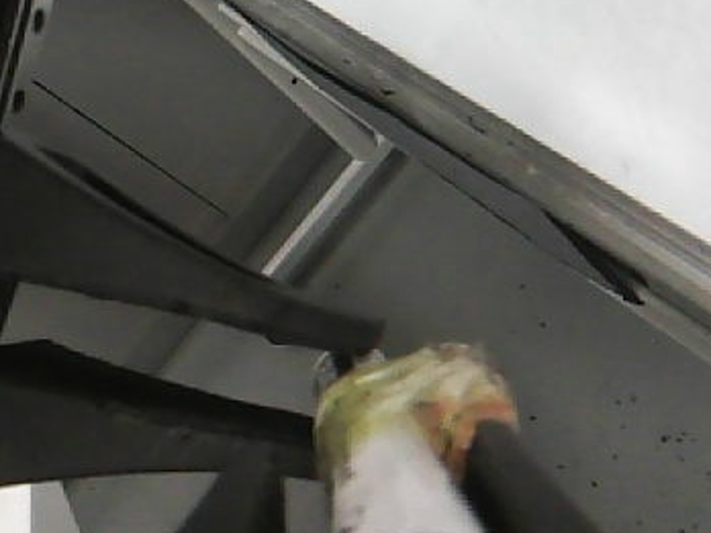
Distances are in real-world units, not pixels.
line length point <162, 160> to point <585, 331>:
565 mm
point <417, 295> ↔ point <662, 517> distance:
436 mm
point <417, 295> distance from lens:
1366 mm
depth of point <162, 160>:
1248 mm
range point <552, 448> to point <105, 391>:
1072 mm
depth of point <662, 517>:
1095 mm
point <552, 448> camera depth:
1191 mm
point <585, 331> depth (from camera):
1227 mm
